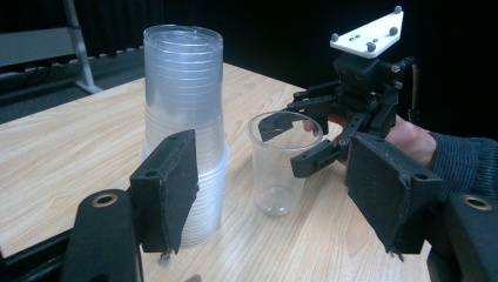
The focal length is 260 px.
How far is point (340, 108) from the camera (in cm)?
27.1
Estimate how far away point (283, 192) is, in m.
0.257
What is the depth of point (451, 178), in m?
0.280
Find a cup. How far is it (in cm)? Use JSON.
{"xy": [281, 138], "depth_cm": 28.1}
